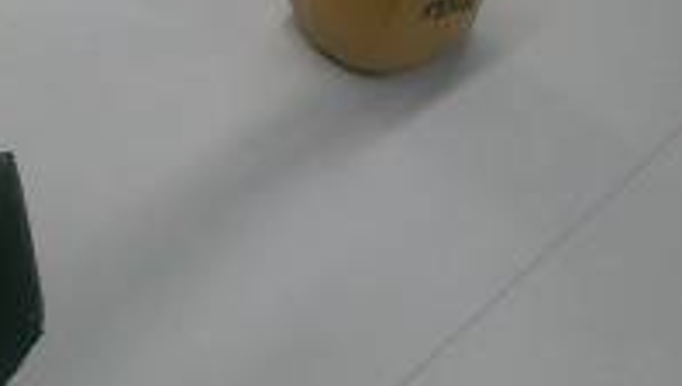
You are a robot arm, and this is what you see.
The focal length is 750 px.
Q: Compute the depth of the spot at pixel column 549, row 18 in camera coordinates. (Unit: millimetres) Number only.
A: 369
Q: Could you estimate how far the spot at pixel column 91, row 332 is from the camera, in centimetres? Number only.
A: 22.2
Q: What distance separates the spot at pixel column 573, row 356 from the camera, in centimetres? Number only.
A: 23.9
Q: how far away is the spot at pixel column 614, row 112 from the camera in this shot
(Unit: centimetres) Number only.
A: 32.9
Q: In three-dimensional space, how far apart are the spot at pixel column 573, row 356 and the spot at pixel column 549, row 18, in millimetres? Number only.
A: 191
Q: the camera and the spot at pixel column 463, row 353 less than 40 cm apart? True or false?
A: true
